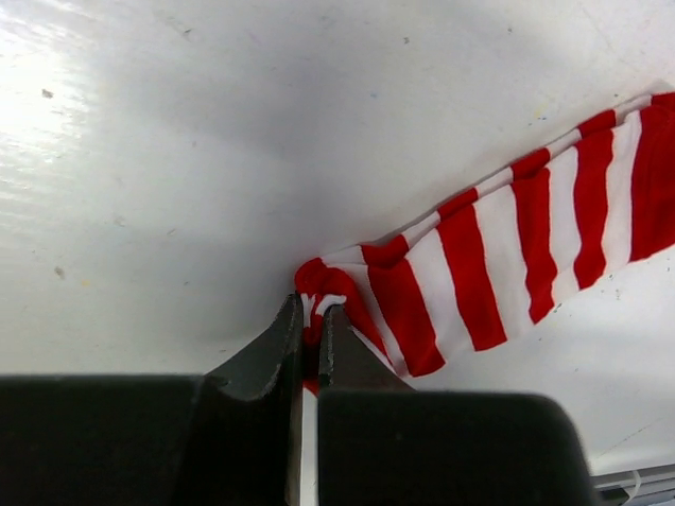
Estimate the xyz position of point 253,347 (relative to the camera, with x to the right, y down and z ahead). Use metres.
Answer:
(-0.020, 0.022, 0.096)

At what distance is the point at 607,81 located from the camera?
0.493 feet

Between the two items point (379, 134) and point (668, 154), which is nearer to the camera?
point (379, 134)

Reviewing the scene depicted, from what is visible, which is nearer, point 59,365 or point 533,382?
point 59,365

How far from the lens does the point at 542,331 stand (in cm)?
22.7

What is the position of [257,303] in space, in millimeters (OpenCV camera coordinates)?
(-29, 19, 151)

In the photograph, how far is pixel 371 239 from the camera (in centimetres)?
15.3

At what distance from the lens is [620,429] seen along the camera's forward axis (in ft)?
1.163

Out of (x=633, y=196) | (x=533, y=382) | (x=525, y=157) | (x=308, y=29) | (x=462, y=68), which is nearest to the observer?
(x=308, y=29)

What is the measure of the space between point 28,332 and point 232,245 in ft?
0.225

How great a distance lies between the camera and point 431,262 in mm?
159

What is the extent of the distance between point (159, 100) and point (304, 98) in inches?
1.51

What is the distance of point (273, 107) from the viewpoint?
0.116 metres

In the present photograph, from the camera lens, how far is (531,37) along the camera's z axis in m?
0.131

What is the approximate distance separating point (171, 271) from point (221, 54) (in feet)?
0.220

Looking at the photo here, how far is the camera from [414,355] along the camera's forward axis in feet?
0.577

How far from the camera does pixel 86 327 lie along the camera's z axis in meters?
0.133

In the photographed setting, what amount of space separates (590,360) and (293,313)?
232 millimetres

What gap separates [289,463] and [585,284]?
0.180m

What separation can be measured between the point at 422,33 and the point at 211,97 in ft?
0.206

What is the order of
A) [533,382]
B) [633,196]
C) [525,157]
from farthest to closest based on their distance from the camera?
[533,382] > [633,196] > [525,157]

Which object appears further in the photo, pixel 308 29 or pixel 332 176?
pixel 332 176

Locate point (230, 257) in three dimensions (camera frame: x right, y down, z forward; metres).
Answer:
(-0.035, 0.001, 0.137)
